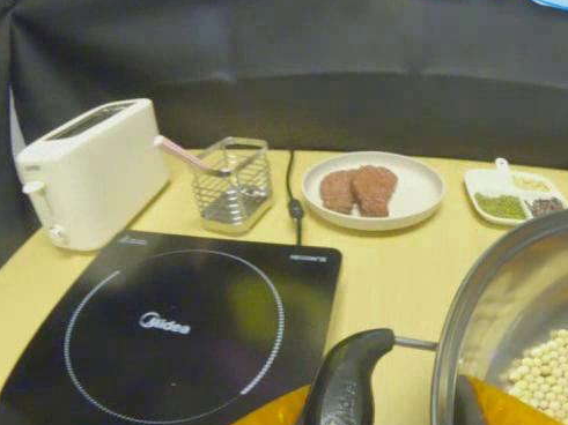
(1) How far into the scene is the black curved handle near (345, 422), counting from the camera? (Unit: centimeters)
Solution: 9.4 centimeters
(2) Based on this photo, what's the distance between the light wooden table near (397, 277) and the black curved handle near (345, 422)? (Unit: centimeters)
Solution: 32.0 centimeters
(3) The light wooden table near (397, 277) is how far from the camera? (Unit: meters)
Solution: 0.394 meters
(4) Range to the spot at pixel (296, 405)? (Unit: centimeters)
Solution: 12.0 centimeters
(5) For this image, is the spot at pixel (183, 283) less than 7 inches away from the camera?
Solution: no
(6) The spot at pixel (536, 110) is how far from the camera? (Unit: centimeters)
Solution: 52.9 centimeters
